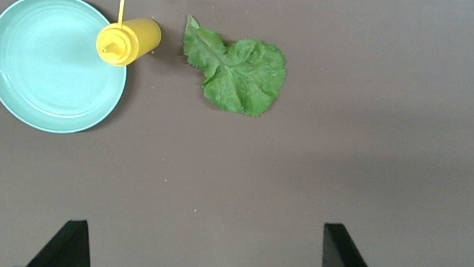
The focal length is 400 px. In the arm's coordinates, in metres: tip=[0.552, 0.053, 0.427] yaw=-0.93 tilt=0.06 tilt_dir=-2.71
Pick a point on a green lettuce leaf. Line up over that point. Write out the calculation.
Green lettuce leaf: pixel (246, 71)
Where the gripper would land: (229, 77)
Offset right in the image ~ 0.025 m
Offset up in the image ~ 0.008 m
Image right, in the arm's axes = (cos(yaw), sin(yaw)) = (cos(-0.93), sin(-0.93)) = (0.598, -0.802)
Image up, in the arm's axes = (-sin(yaw), cos(yaw)) = (0.802, 0.598)
Move = offset right * image right + offset up * image up = 0.025 * (0.598, -0.802) + 0.008 * (0.802, 0.598) = (0.021, -0.015) m
Target = tip + move = (0.552, 0.053) + (0.021, -0.015) = (0.573, 0.038) m
Distance to move = sqrt(0.021**2 + (-0.015)**2) = 0.026 m
Lined up before moving (within 0.02 m)? 0.026 >= 0.02, so no
